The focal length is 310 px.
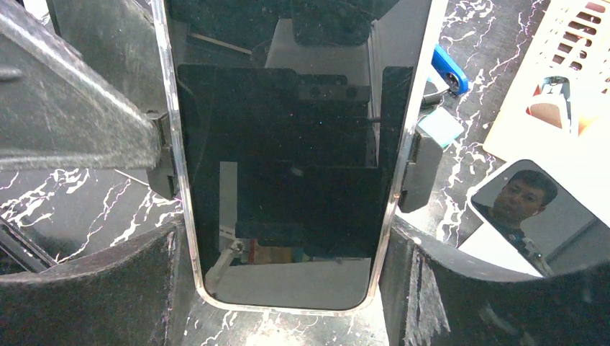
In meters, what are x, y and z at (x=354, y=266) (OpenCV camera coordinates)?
(0.019, 0.034, 0.119)

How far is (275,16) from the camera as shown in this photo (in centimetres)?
8.4

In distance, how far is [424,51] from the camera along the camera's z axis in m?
0.087

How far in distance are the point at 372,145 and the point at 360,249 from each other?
41 mm

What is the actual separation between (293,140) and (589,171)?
1.301ft

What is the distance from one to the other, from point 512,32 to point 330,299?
0.520 metres

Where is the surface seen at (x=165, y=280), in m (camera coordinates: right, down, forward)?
(-0.046, 0.034, 0.102)

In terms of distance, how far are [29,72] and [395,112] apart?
9.5 centimetres

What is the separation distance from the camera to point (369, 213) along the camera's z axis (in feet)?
0.359

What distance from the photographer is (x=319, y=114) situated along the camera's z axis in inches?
3.75

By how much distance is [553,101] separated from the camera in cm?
30.3

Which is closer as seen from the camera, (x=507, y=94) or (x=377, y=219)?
(x=377, y=219)

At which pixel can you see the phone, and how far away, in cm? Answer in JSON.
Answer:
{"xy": [287, 129], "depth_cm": 9.7}

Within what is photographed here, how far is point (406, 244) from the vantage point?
103 mm

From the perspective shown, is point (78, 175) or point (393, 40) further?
point (78, 175)

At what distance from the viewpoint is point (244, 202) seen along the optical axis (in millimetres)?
109

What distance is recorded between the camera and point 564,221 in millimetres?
266
